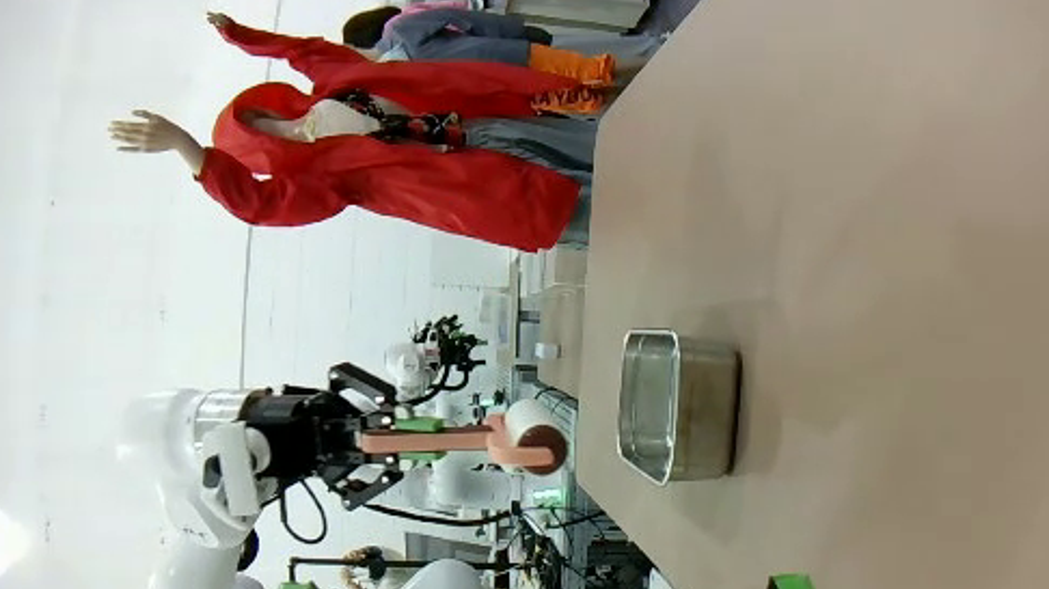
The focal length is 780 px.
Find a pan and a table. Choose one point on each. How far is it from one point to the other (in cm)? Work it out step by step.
Pan: pixel (683, 406), depth ≈ 59.7 cm
Table: pixel (948, 186), depth ≈ 35.3 cm
Difference in the image plane ≈ 15.4 cm
Depth difference = 59.7 - 35.3 = 24.4 cm
Total distance = √(difference in the image plane² + depth difference²) = √(15.4² + 24.4²) = 28.9 cm
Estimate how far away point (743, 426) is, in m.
0.605
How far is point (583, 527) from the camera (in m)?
2.210
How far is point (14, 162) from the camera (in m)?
3.971
